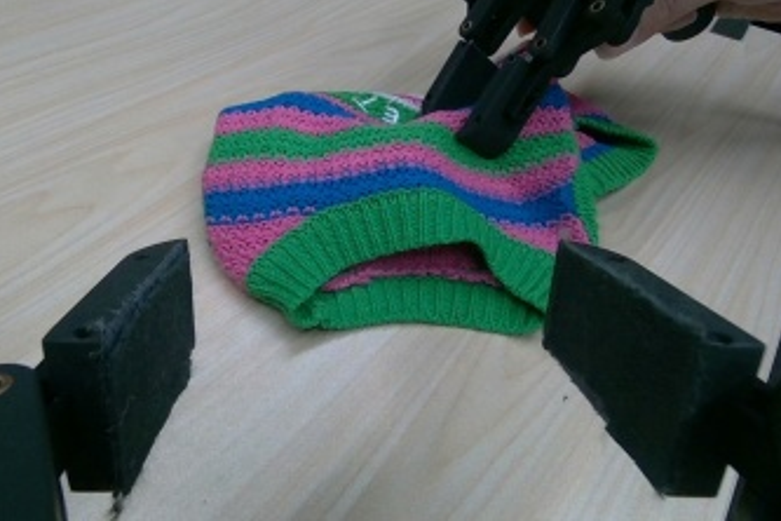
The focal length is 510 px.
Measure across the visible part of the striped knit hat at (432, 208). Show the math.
Physical size ≈ 16.0 cm
Opposite edges: (205, 208), (594, 208)
Apparent size = 594 - 205 = 389 px
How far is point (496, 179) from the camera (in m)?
0.214
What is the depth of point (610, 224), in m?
0.226
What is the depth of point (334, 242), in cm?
18.5
